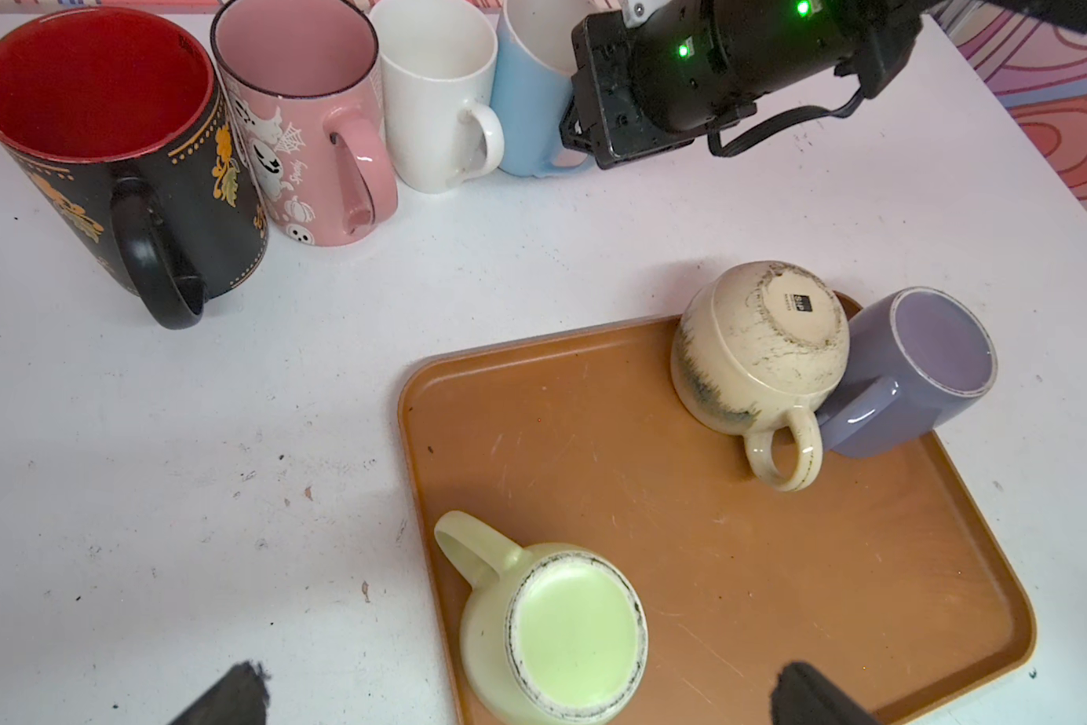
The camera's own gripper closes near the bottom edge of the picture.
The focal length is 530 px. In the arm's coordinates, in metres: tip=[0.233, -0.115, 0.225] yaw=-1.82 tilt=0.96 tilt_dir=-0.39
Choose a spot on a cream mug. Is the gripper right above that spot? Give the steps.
Cream mug: pixel (764, 336)
Going straight down, the gripper lands at: (441, 690)
Error right in the image ≈ 0.168 m
Error up in the image ≈ 0.169 m
Image right, in the arm's axes = (cos(yaw), sin(yaw)) = (cos(-1.82), sin(-1.82)) = (-0.247, -0.969)
Image up, in the arm's axes = (-sin(yaw), cos(yaw)) = (0.969, -0.247)
Move = error right × image right + error up × image up = 0.168 × (-0.247, -0.969) + 0.169 × (0.969, -0.247) = (0.122, -0.205) m
Goal = tip + move = (0.233, -0.115) + (0.122, -0.205) = (0.355, -0.320) m
Length of the move = √(0.122² + (-0.205)²) = 0.239 m
Lined up (within 0.02 m)? 0.239 ≥ 0.02, so no
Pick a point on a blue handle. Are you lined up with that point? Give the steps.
Blue handle: pixel (837, 428)
Going straight down, the gripper lands at: (441, 690)
Error right in the image ≈ 0.231 m
Error up in the image ≈ 0.133 m
Image right, in the arm's axes = (cos(yaw), sin(yaw)) = (cos(-1.82), sin(-1.82)) = (-0.247, -0.969)
Image up, in the arm's axes = (-sin(yaw), cos(yaw)) = (0.969, -0.247)
Move = error right × image right + error up × image up = 0.231 × (-0.247, -0.969) + 0.133 × (0.969, -0.247) = (0.072, -0.257) m
Goal = tip + move = (0.233, -0.115) + (0.072, -0.257) = (0.305, -0.372) m
Length of the move = √(0.072² + (-0.257)²) = 0.267 m
Lined up (within 0.02 m)? 0.267 ≥ 0.02, so no
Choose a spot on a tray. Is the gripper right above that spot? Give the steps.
Tray: pixel (858, 575)
Going straight down, the gripper lands at: (441, 690)
Error right in the image ≈ 0.267 m
Error up in the image ≈ 0.061 m
Image right, in the arm's axes = (cos(yaw), sin(yaw)) = (cos(-1.82), sin(-1.82)) = (-0.247, -0.969)
Image up, in the arm's axes = (-sin(yaw), cos(yaw)) = (0.969, -0.247)
Move = error right × image right + error up × image up = 0.267 × (-0.247, -0.969) + 0.061 × (0.969, -0.247) = (-0.007, -0.274) m
Goal = tip + move = (0.233, -0.115) + (-0.007, -0.274) = (0.226, -0.389) m
Length of the move = √((-0.007)² + (-0.274)²) = 0.274 m
Lined up (within 0.02 m)? 0.274 ≥ 0.02, so no
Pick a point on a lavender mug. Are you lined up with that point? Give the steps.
Lavender mug: pixel (921, 369)
Going straight down, the gripper lands at: (441, 690)
Error right in the image ≈ 0.265 m
Error up in the image ≈ 0.156 m
Image right, in the arm's axes = (cos(yaw), sin(yaw)) = (cos(-1.82), sin(-1.82)) = (-0.247, -0.969)
Image up, in the arm's axes = (-sin(yaw), cos(yaw)) = (0.969, -0.247)
Move = error right × image right + error up × image up = 0.265 × (-0.247, -0.969) + 0.156 × (0.969, -0.247) = (0.086, -0.295) m
Goal = tip + move = (0.233, -0.115) + (0.086, -0.295) = (0.319, -0.410) m
Length of the move = √(0.086² + (-0.295)²) = 0.307 m
Lined up (within 0.02 m)? 0.307 ≥ 0.02, so no
